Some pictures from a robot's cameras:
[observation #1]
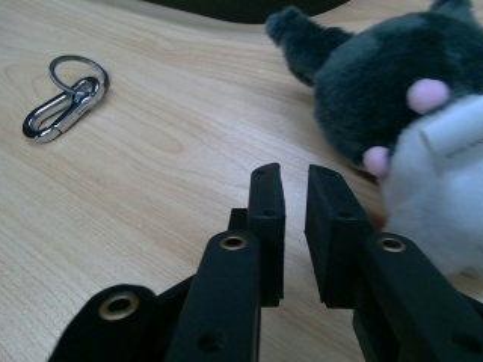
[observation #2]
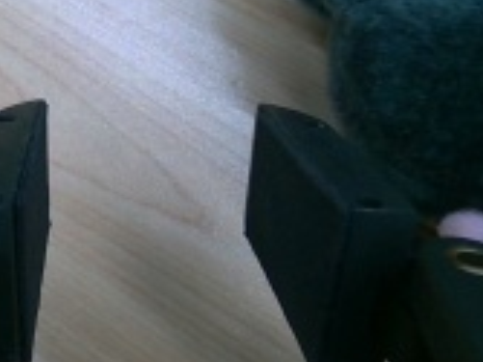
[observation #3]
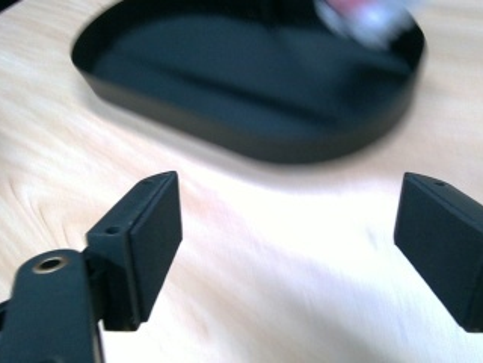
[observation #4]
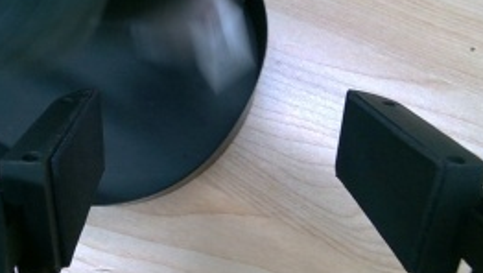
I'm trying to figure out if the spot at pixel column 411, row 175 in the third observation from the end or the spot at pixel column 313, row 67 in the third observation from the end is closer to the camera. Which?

Going with the spot at pixel column 411, row 175 in the third observation from the end.

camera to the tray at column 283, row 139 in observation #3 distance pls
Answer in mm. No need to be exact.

Roughly 176 mm.

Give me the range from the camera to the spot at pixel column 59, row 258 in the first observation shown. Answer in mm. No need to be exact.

Around 143 mm.

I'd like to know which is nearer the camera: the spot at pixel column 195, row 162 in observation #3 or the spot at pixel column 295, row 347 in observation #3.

Pretty sure it's the spot at pixel column 295, row 347 in observation #3.

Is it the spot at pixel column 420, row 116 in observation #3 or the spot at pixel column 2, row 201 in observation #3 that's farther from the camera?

The spot at pixel column 2, row 201 in observation #3 is further.

